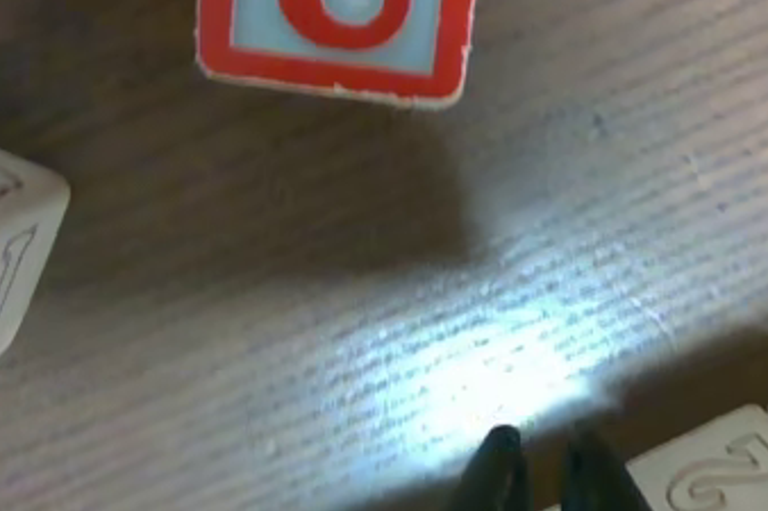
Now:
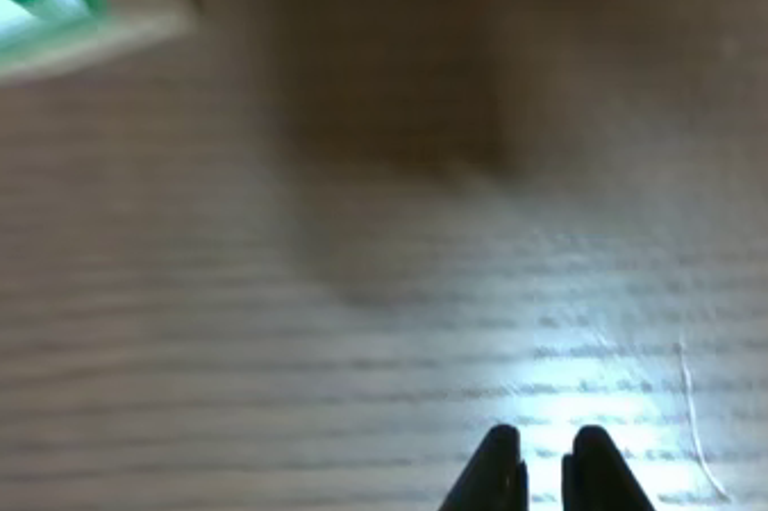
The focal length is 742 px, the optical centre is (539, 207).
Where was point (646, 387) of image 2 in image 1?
out of view
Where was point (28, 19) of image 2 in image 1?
out of view
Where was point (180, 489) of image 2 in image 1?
out of view
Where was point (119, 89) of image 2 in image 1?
out of view
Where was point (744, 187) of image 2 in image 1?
out of view
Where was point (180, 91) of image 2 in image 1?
out of view
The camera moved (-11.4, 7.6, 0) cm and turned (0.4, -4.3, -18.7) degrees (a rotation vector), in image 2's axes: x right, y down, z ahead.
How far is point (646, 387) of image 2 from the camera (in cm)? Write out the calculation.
Same point in image 1: out of view, so can't triangulate
Estimated depth ≈ 14.5 cm
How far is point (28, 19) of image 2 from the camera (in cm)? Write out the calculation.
Same point in image 1: out of view, so can't triangulate
Estimated depth ≈ 9.2 cm
